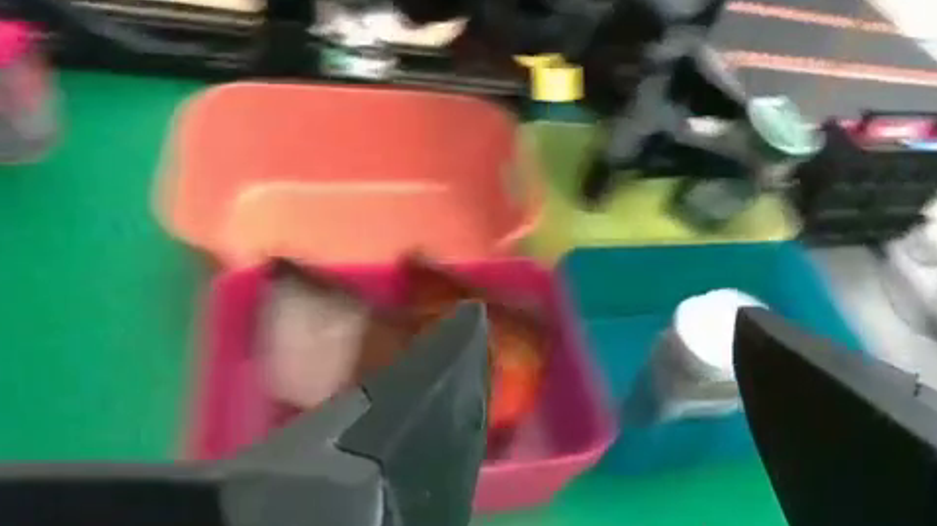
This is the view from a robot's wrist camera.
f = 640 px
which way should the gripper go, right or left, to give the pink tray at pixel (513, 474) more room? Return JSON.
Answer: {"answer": "right"}
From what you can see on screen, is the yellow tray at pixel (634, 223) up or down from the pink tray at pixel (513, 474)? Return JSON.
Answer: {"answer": "up"}
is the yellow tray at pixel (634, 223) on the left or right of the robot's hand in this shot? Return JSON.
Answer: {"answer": "right"}
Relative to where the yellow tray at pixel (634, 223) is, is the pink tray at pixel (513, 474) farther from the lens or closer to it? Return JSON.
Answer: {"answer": "closer"}
